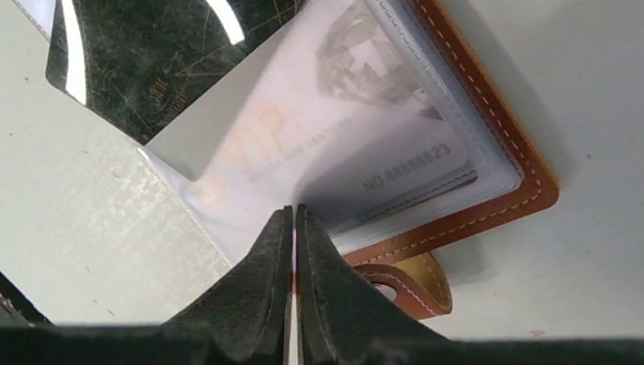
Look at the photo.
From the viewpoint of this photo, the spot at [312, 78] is 12.7 cm away.
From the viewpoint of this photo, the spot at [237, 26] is 12.4 cm away.
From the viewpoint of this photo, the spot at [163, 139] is 15.6 cm away.
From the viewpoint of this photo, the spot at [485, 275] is 15.4 cm away.
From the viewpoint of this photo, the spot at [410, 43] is 11.3 cm away.
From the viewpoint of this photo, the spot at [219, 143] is 15.0 cm away.
